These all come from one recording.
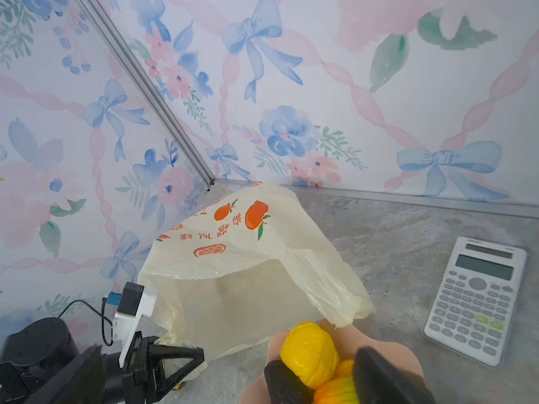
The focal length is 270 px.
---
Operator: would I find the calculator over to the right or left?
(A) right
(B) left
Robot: A
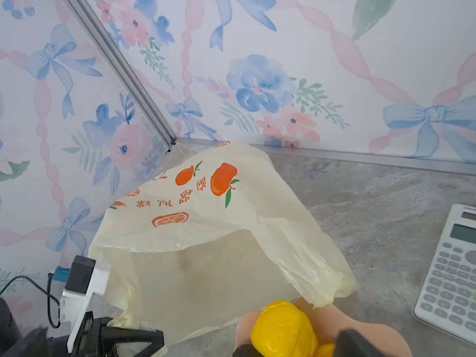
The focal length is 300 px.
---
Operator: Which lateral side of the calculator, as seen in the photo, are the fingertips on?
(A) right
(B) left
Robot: B
